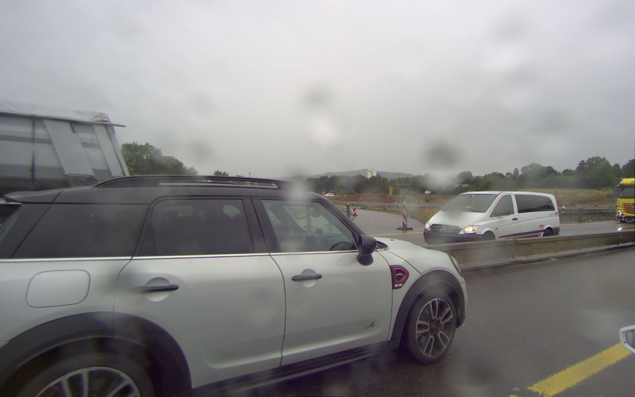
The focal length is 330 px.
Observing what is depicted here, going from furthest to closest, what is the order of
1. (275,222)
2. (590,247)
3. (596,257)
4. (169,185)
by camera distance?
(590,247)
(596,257)
(275,222)
(169,185)

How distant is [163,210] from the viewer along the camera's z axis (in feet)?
6.78

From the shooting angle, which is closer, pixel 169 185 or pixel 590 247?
pixel 169 185

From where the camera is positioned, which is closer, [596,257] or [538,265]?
[538,265]

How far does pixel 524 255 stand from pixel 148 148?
945cm

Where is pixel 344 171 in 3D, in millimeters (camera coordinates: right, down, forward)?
(2673, -3082, 35531)

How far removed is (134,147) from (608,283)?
1002cm

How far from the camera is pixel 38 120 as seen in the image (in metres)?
6.58

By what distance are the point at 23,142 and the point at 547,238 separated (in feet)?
41.7

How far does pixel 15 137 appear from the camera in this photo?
6614 millimetres

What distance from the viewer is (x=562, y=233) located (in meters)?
9.55

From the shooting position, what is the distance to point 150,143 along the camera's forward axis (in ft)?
24.9

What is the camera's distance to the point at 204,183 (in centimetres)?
230

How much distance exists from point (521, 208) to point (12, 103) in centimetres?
1318

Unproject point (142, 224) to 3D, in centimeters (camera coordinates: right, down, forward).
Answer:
(-106, 13, 194)

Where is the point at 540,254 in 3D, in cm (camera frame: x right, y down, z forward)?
(576, 135, 848)

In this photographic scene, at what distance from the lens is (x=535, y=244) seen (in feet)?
28.3

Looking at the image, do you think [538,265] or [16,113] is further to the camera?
[538,265]

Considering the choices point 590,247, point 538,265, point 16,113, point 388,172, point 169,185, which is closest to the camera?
point 169,185

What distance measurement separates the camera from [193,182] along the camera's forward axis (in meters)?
2.28

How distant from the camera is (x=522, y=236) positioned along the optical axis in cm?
833

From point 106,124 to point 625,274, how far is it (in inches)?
456

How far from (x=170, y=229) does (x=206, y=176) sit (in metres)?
0.43
